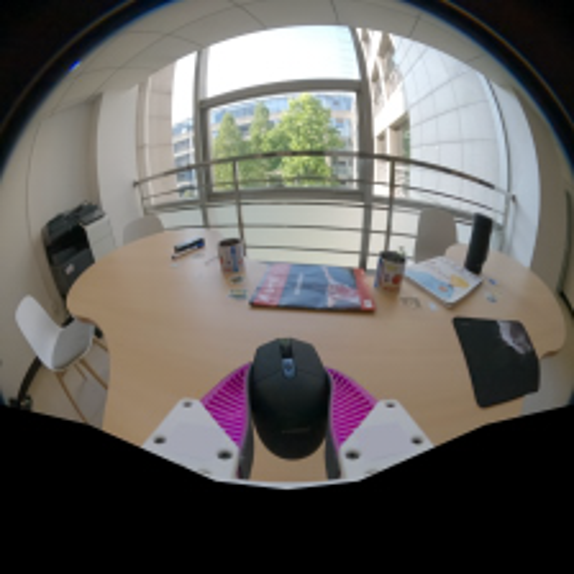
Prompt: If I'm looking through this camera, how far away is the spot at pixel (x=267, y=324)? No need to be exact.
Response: about 45 cm

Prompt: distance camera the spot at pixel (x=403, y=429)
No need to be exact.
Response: about 7 cm

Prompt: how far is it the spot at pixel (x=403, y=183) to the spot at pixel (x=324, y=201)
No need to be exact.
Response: about 70 cm

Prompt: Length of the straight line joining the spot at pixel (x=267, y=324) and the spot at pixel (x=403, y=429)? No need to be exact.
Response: about 39 cm

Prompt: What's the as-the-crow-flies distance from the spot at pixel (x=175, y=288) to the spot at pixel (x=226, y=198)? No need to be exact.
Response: about 163 cm

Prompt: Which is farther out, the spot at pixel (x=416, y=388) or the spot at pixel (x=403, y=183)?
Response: the spot at pixel (x=403, y=183)

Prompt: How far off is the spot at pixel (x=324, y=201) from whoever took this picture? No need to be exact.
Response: about 176 cm

